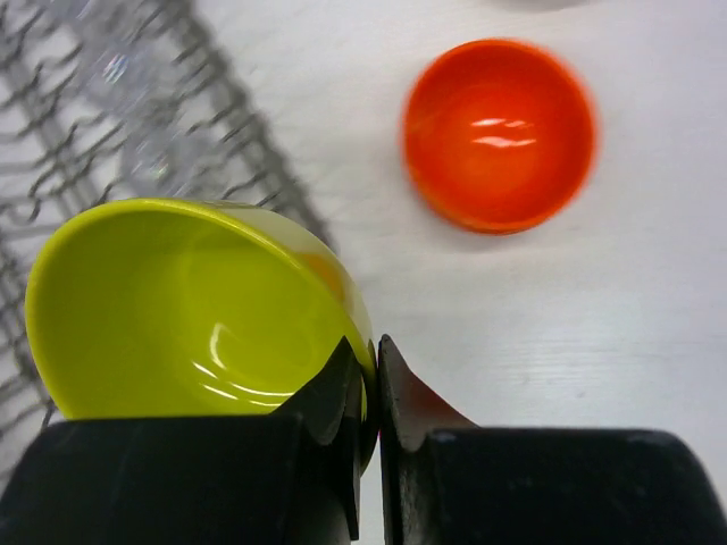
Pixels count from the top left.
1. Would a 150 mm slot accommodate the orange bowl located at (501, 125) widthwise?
yep
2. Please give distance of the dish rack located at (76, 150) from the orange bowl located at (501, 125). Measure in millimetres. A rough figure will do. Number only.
327
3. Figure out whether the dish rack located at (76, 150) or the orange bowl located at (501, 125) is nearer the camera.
orange bowl
